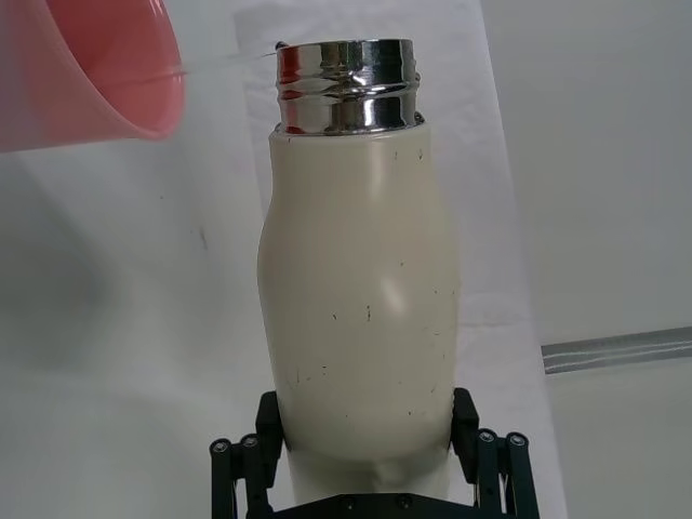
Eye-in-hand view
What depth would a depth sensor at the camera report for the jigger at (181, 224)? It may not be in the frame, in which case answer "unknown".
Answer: unknown
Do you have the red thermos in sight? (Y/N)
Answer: N
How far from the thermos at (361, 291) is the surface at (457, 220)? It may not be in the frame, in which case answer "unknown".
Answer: 42.7 cm
